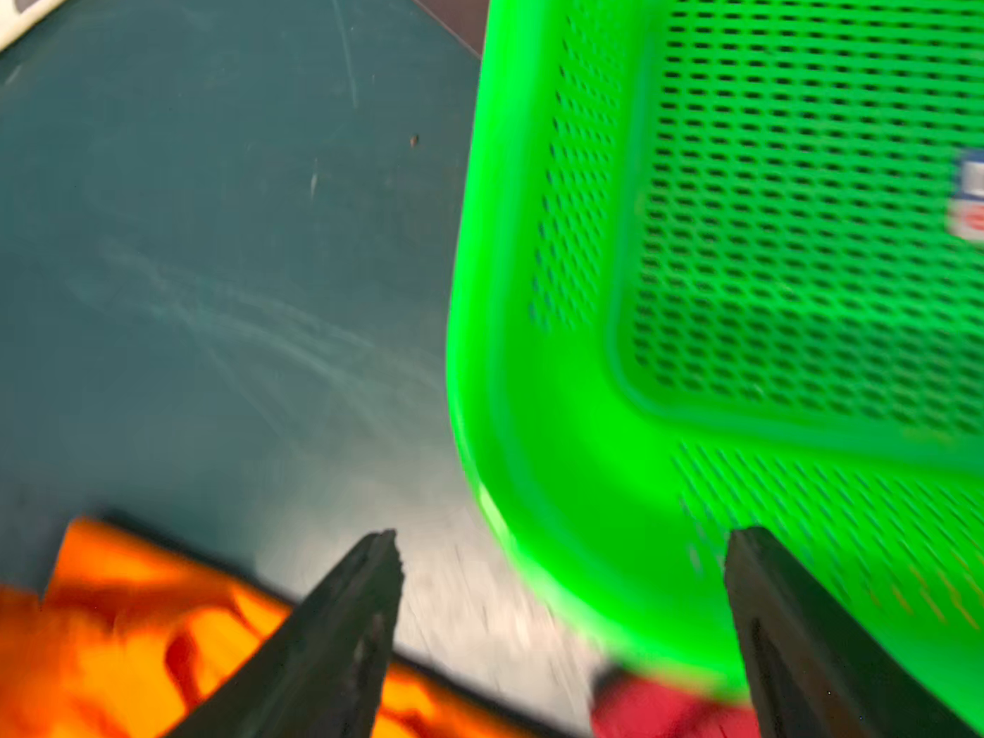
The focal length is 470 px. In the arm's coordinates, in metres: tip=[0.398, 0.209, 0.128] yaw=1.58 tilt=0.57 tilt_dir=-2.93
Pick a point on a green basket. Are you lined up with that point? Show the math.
Green basket: pixel (735, 338)
Spot straight below the gripper: (567, 531)
Gap right in the image ≈ 0.062 m
Gap up in the image ≈ 0.047 m
Image right, in the arm's axes = (cos(yaw), sin(yaw)) = (cos(1.58), sin(1.58)) = (-0.009, 1.000)
Image up, in the arm's axes = (-sin(yaw), cos(yaw)) = (-1.000, -0.009)
Move = gap right * image right + gap up * image up = 0.062 * (-0.009, 1.000) + 0.047 * (-1.000, -0.009) = (-0.048, 0.062) m
Goal = tip + move = (0.398, 0.209) + (-0.048, 0.062) = (0.350, 0.271) m
Length of the move = sqrt((-0.048)^2 + 0.062^2) = 0.078 m
Lined up (within 0.02 m)? 0.078 >= 0.02, so no
